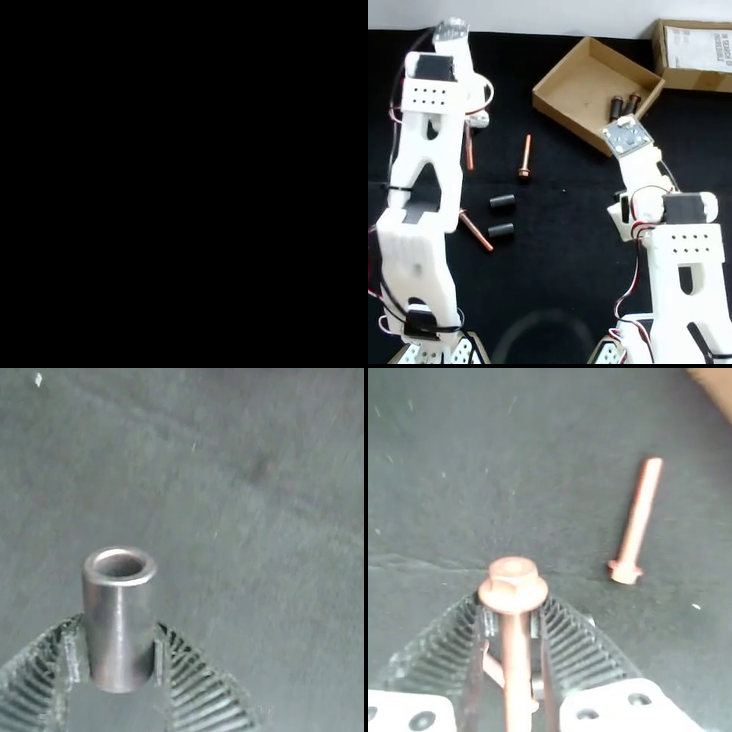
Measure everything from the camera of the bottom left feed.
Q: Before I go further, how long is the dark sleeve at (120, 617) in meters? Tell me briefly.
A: About 0.042 m.
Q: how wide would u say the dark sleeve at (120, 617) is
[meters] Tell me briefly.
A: That'd be about 0.019 m.
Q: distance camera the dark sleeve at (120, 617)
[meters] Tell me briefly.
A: I'd estimate 0.111 m.
